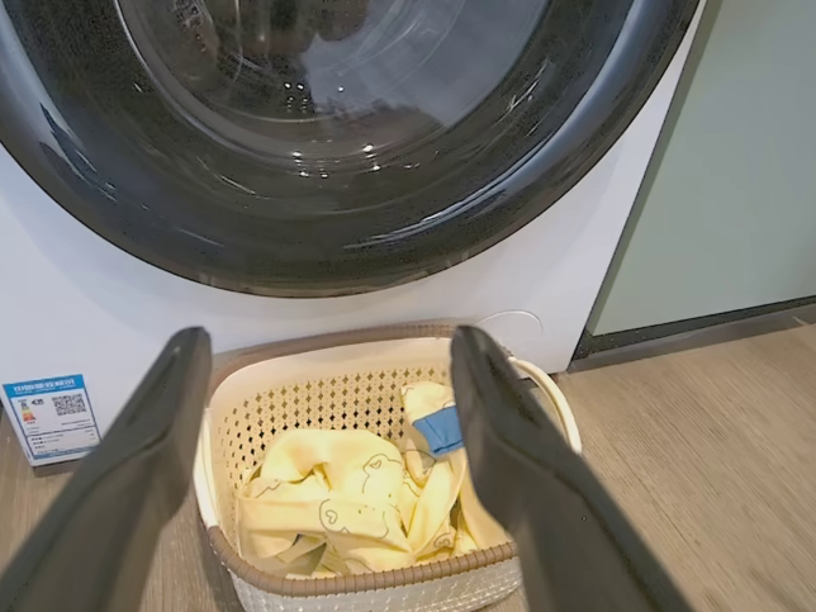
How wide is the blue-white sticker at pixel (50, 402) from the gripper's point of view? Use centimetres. 7.0
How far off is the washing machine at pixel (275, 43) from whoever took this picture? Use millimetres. 437
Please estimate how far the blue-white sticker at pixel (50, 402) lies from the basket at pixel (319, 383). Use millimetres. 249
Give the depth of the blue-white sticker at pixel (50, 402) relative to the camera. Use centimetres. 56.3
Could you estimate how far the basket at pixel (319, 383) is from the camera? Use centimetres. 60.5
